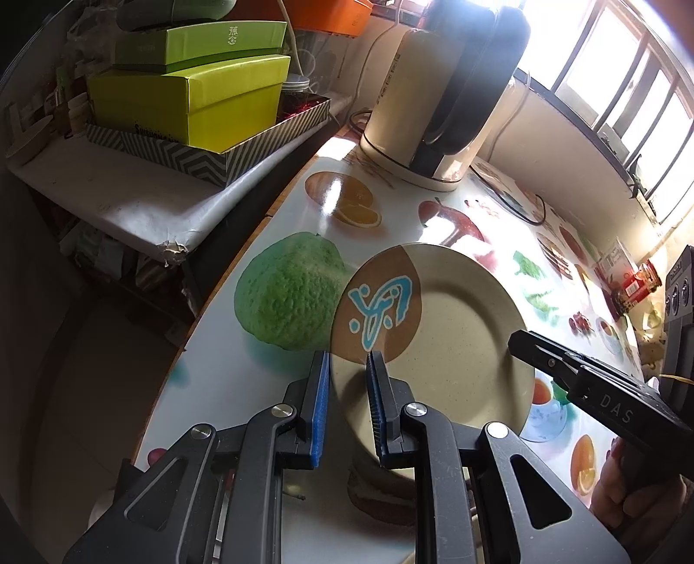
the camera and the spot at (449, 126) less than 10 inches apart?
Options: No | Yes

Yes

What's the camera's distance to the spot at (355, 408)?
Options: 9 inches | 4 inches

4 inches

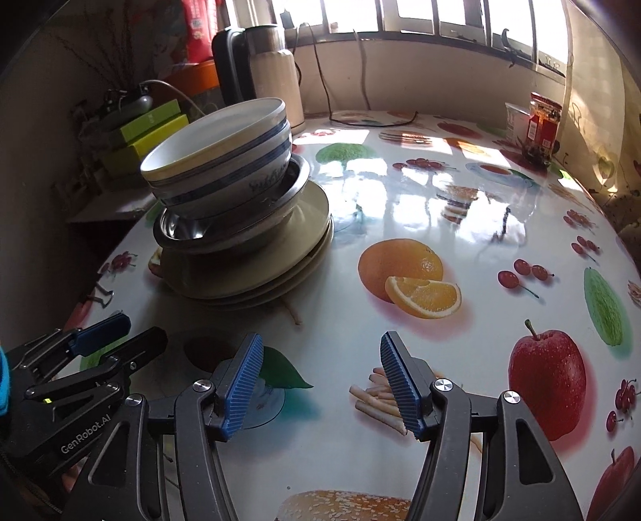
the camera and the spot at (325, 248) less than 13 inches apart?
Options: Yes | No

Yes

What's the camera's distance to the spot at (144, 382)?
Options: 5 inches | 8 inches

5 inches

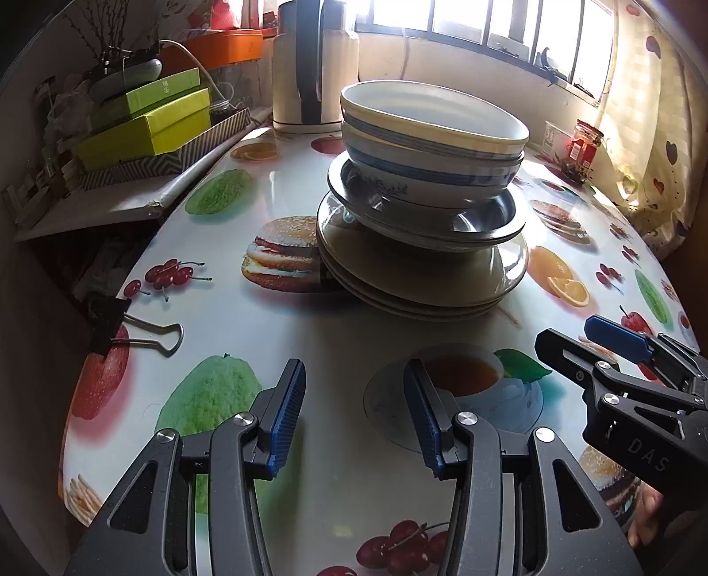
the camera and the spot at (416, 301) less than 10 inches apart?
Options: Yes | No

Yes

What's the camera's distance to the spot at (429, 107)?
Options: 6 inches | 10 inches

6 inches

